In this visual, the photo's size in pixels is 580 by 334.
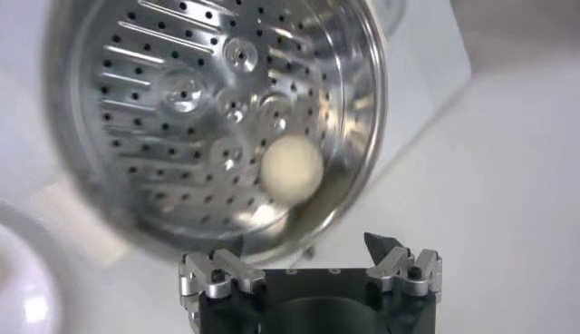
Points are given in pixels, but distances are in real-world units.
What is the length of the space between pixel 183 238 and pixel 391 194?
1.366 feet

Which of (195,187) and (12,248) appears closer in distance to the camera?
(195,187)

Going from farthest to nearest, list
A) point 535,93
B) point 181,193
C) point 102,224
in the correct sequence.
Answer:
1. point 535,93
2. point 181,193
3. point 102,224

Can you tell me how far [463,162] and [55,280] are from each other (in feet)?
2.174

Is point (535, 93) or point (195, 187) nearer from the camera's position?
point (195, 187)

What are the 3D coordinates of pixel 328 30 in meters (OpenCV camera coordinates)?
(0.041, -0.162, 0.339)

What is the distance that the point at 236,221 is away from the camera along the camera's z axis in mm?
338

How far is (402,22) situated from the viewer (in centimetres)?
58.7

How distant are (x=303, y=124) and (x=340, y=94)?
6.1 centimetres

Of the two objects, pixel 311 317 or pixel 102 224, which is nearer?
pixel 311 317

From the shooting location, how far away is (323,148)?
0.368m

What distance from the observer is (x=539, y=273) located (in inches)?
15.19

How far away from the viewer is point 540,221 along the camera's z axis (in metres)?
0.413

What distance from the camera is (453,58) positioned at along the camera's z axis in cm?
66.8

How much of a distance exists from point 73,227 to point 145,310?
0.923 feet

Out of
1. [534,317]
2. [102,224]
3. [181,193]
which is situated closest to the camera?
[102,224]

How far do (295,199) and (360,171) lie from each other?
0.257 feet

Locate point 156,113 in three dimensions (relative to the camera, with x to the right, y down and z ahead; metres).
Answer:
(-0.130, -0.056, 0.285)

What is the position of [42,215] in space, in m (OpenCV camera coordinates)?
(-0.320, 0.055, 0.378)

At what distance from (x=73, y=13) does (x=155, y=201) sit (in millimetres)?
167

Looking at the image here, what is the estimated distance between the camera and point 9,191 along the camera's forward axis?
359 millimetres

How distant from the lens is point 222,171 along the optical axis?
323 millimetres

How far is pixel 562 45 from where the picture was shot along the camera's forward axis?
25.11 inches
